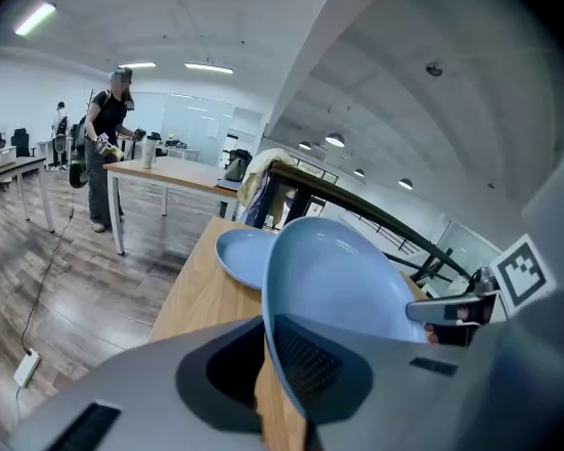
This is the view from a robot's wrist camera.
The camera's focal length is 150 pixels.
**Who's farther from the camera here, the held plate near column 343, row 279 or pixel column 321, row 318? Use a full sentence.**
Between the held plate near column 343, row 279 and pixel column 321, row 318, the greater distance from the camera belongs to the held plate near column 343, row 279.

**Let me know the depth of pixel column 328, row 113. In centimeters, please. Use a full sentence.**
The distance from the camera to pixel column 328, row 113 is 402 centimeters.

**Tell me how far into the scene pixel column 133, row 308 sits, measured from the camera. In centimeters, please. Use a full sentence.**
The camera sees pixel column 133, row 308 at a depth of 62 centimeters.

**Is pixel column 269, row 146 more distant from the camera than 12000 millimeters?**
No.

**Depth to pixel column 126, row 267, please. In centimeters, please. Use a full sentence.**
The distance from the camera to pixel column 126, row 267 is 82 centimeters.

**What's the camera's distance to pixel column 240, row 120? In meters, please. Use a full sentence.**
Measured from the camera, pixel column 240, row 120 is 4.08 meters away.

